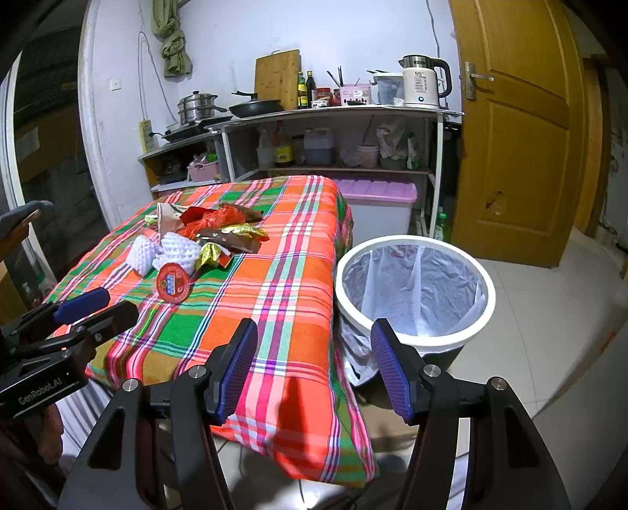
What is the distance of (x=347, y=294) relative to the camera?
0.365 metres

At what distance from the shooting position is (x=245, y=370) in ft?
0.315

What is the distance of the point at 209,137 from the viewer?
3.385ft

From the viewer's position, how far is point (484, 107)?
67.6 centimetres

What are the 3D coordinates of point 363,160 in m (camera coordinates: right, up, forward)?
(0.270, 0.549, 1.187)

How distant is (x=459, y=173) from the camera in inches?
35.73

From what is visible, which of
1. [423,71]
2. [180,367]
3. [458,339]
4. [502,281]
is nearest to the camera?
[180,367]

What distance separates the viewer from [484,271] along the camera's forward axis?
306 mm

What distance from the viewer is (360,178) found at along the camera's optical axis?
4.027ft

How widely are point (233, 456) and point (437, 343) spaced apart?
516 mm

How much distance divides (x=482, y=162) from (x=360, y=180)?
641mm

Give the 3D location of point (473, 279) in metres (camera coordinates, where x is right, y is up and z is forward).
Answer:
(0.260, -0.026, 0.327)

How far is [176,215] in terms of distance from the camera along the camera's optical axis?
356 mm

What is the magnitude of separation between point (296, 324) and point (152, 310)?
0.581 feet

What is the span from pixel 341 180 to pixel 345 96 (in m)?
0.456

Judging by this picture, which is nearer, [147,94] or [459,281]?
[459,281]

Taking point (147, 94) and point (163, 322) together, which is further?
point (147, 94)

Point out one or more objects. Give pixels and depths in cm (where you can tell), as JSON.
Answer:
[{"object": "purple-lidded box", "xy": [376, 195], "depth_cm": 102.5}, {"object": "wooden door", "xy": [517, 130]}, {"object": "clear liner", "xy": [413, 288]}]
